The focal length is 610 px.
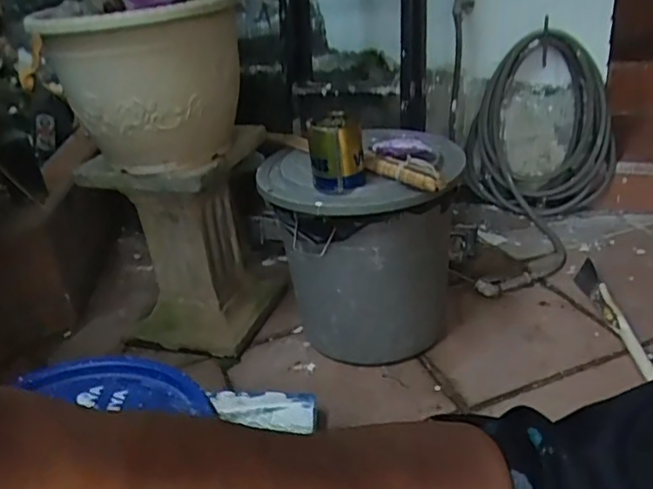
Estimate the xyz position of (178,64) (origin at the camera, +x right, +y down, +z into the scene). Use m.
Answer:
(-0.257, -0.312, 1.050)

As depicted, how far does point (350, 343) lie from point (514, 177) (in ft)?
2.505

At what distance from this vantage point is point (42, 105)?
202.5 centimetres

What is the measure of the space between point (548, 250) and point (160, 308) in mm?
948

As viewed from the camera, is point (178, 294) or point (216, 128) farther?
point (178, 294)

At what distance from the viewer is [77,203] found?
157.0 centimetres

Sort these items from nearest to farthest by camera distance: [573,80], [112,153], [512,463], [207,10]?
[512,463]
[207,10]
[112,153]
[573,80]

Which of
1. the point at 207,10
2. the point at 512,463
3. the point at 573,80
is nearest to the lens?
the point at 512,463

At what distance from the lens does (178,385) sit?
2.282 feet

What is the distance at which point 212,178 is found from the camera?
1.186 metres

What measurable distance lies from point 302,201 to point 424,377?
0.431m

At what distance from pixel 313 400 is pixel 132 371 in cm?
46.4

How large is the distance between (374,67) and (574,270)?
0.838 m

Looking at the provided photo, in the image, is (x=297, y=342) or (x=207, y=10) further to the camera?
(x=297, y=342)

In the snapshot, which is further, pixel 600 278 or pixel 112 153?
pixel 600 278

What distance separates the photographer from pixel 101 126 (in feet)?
3.570

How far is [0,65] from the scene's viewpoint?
82.45 inches

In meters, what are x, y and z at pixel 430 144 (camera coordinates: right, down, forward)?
(0.205, -0.198, 1.191)

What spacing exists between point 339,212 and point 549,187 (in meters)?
0.812

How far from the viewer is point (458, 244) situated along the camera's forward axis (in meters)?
1.455

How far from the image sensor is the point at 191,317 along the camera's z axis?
1379 mm

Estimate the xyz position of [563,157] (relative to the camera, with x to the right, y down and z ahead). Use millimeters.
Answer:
(624, -230, 1593)

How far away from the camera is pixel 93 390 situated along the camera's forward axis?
2.311ft
